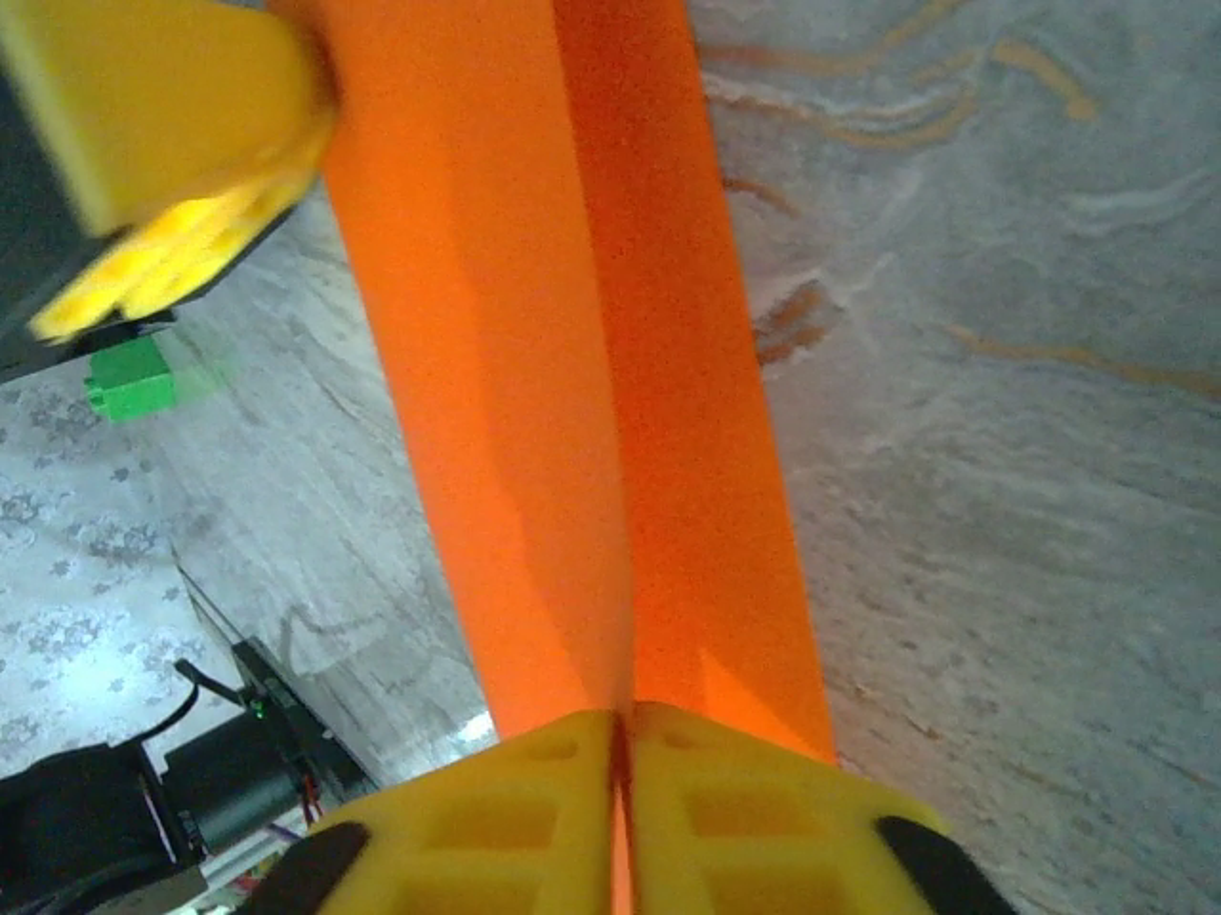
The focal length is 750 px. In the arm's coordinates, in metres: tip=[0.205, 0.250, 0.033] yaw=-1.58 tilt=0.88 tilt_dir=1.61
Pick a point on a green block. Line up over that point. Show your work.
Green block: pixel (128, 386)
Spot straight below the gripper: (713, 676)
Error right in the image ≈ -0.335 m
Error up in the image ≈ -0.048 m (as if seen from straight overhead; perspective puts the point's pixel above the landing spot)
Image right, in the arm's axes = (cos(yaw), sin(yaw)) = (cos(-1.58), sin(-1.58)) = (-0.009, -1.000)
Image up, in the arm's axes = (-sin(yaw), cos(yaw)) = (1.000, -0.009)
Move = error right × image right + error up × image up = -0.335 × (-0.009, -1.000) + (-0.048) × (1.000, -0.009) = (-0.045, 0.335) m
New position = tip + move = (0.205, 0.250) + (-0.045, 0.335) = (0.160, 0.585) m
Length of the move = √((-0.045)² + 0.335²) = 0.338 m
Lined up already (within 0.02 m)? 0.338 ≥ 0.02, so no
